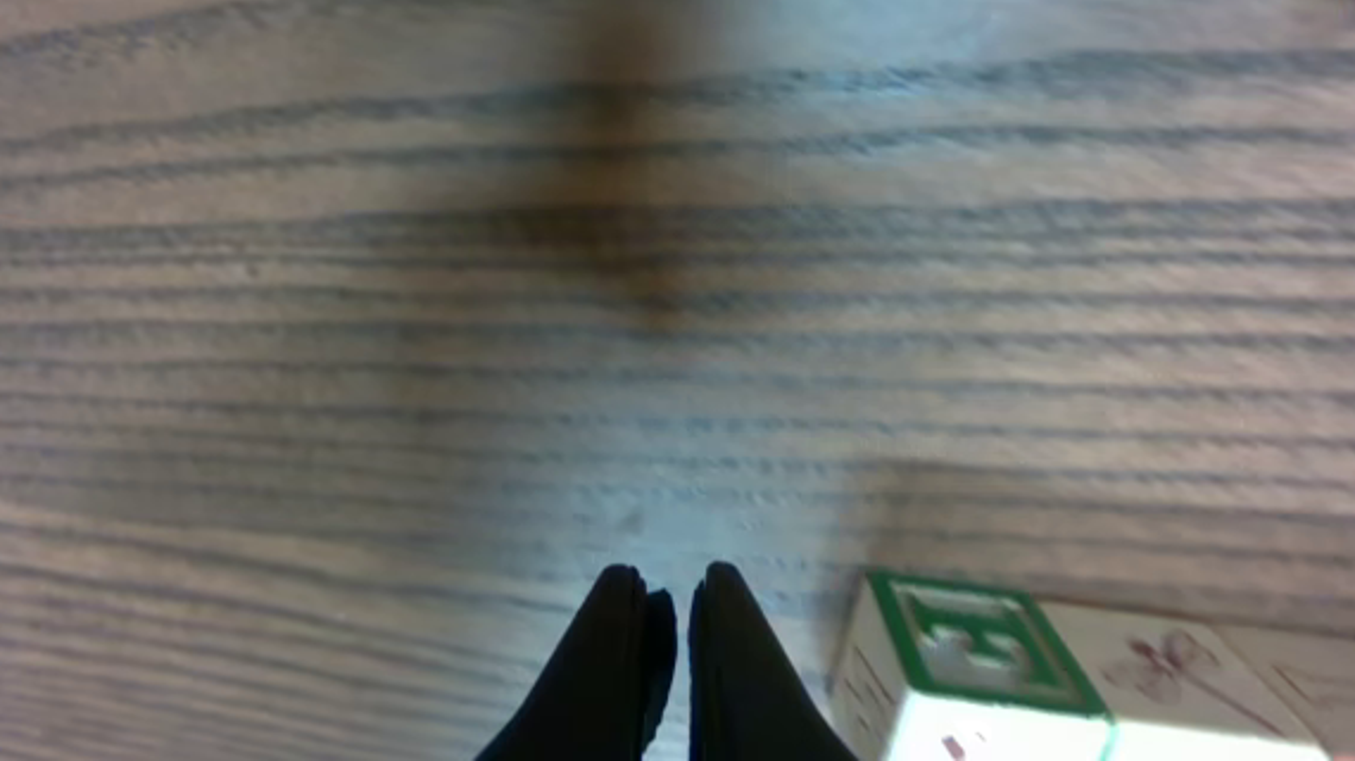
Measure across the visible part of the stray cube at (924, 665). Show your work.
Actual size ~ 3.8 cm
Endpoints: (837, 665), (1075, 665)
Size in pixels = 1075 - 837 = 238 px
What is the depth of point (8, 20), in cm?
11.3
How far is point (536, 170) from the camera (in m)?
0.117
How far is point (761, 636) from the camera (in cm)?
7.3
